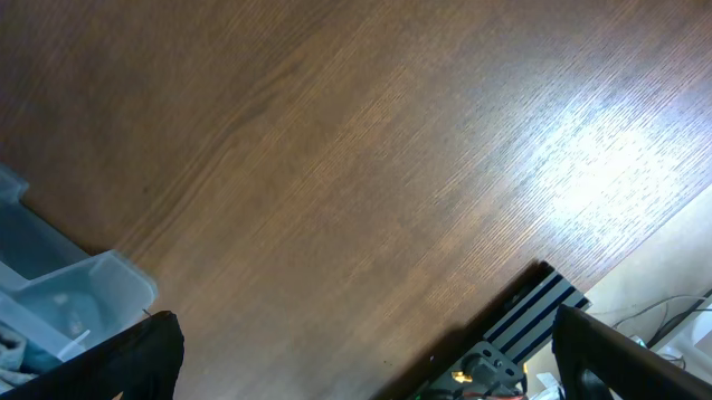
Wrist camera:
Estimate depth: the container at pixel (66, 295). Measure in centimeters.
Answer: The container at pixel (66, 295) sits about 30.2 centimeters away.
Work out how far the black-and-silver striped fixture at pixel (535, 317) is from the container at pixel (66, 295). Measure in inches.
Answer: It comes to 17.4 inches.
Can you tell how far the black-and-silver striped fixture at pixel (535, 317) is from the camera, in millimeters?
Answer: It's roughly 379 millimeters from the lens.
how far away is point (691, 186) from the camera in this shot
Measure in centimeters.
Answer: I'd estimate 36.4 centimeters.
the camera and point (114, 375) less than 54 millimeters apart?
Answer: nope
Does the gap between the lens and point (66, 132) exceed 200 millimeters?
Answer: yep
